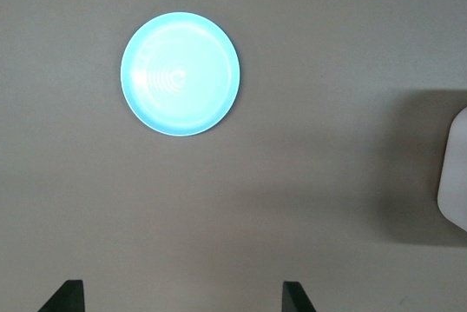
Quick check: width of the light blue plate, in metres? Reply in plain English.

That'd be about 0.188 m.

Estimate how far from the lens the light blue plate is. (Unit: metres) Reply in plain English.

About 0.533 m.

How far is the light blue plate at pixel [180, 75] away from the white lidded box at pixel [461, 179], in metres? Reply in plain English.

Roughly 0.446 m.

